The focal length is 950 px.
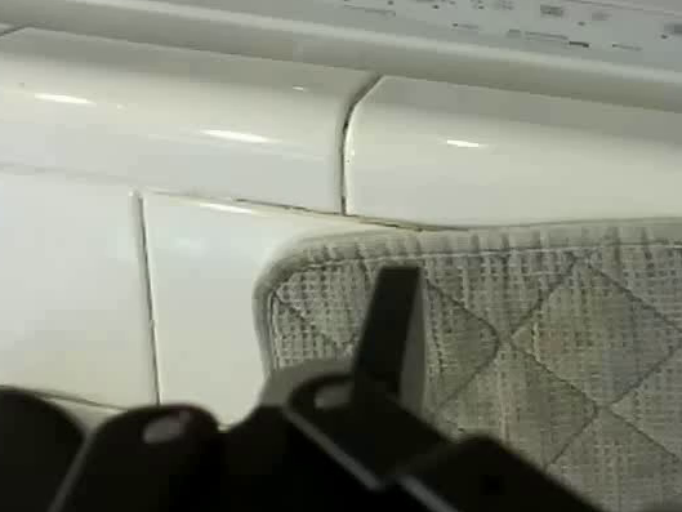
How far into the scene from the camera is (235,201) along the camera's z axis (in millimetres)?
378

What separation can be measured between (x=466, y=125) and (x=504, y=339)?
3.37 inches

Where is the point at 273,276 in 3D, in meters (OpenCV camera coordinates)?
(-0.025, 0.008, 0.385)

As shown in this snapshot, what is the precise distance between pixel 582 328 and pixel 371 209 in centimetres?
9.1

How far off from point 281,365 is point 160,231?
0.238 ft

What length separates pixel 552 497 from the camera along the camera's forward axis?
90mm

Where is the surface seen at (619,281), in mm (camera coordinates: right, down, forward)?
(101, 10, 336)

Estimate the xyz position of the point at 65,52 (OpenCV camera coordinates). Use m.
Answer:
(-0.105, -0.080, 0.387)

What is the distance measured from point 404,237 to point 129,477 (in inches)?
10.14

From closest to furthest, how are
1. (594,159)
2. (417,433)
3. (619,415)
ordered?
(417,433)
(594,159)
(619,415)

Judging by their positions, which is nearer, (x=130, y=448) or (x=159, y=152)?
(x=130, y=448)

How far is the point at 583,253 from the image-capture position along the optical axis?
335 mm

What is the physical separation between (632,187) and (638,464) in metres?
0.119

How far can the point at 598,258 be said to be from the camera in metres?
0.334

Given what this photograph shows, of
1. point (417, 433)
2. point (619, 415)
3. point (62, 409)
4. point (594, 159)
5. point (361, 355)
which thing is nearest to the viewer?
point (417, 433)

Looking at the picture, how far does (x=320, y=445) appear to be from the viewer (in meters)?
0.111

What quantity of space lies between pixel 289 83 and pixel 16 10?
0.471 ft

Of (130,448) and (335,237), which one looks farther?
(335,237)

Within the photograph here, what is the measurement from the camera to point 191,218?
38.6 centimetres

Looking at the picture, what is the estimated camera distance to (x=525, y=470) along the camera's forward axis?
0.094 meters

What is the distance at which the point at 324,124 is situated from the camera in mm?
352

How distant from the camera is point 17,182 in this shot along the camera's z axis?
1.318 feet

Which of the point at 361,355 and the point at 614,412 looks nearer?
the point at 361,355
